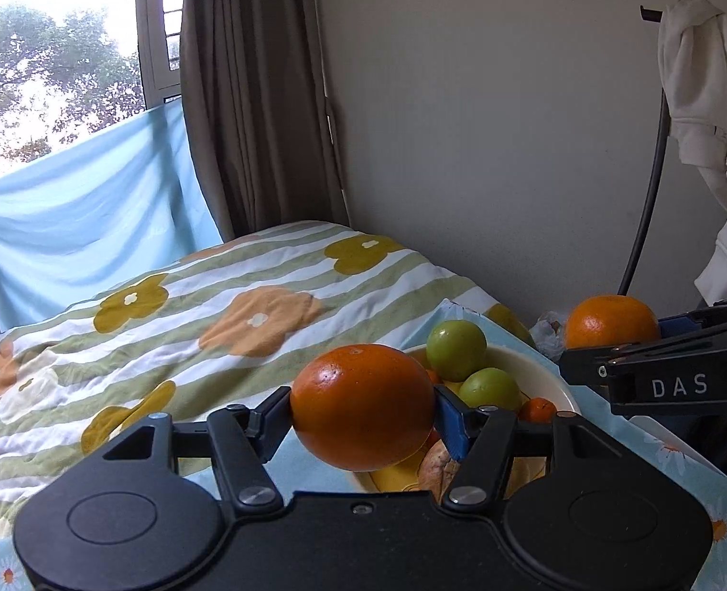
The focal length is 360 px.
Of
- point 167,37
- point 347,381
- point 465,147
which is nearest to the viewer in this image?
point 347,381

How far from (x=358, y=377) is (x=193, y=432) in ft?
0.190

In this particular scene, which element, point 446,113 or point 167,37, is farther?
point 167,37

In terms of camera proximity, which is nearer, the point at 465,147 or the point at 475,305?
the point at 475,305

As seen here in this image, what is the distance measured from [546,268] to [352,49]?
3.133 ft

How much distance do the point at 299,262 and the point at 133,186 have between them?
2.737 ft

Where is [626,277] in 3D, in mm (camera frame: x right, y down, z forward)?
(417, -35, 450)

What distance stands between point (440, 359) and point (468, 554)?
0.261 meters

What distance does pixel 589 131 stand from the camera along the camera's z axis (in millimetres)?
553

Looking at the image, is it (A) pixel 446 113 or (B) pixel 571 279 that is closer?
(B) pixel 571 279

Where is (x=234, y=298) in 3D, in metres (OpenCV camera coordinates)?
(-0.331, 0.005, 0.877)

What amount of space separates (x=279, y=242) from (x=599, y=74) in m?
1.038

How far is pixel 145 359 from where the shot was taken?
0.699 meters

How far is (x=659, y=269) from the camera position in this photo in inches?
20.92

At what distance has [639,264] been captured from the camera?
0.572 meters

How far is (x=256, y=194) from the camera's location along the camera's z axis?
1.338m

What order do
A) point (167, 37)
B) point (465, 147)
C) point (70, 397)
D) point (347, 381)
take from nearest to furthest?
point (347, 381), point (70, 397), point (465, 147), point (167, 37)

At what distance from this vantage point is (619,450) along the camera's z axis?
6.7 centimetres

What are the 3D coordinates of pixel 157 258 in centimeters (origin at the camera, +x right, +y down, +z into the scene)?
(-87.0, -16.6, 132.1)

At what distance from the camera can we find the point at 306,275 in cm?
95.2

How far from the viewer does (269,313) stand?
80.1 cm

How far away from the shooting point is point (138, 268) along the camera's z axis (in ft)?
4.192

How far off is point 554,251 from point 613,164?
265mm
